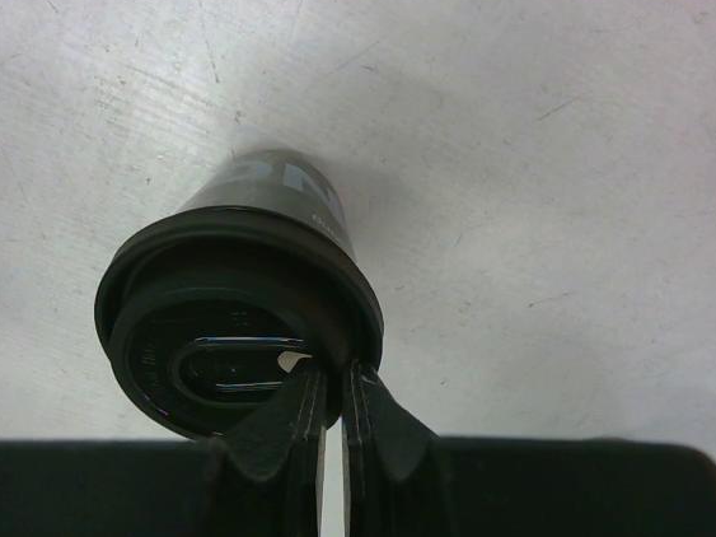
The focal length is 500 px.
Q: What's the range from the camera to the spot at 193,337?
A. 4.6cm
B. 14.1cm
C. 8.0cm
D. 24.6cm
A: B
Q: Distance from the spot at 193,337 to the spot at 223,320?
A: 1.2cm.
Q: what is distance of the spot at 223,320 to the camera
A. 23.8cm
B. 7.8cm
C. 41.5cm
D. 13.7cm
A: D
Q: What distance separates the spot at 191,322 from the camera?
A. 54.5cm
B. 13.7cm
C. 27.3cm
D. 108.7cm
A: B
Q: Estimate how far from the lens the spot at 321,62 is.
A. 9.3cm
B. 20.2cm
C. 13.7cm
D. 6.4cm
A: B
